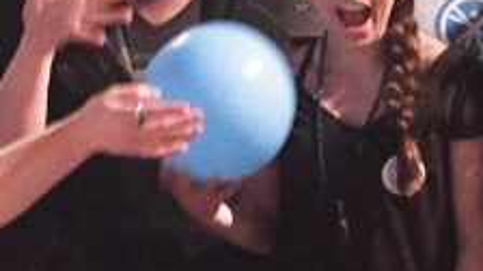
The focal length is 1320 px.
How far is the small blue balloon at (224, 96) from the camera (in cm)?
165.4
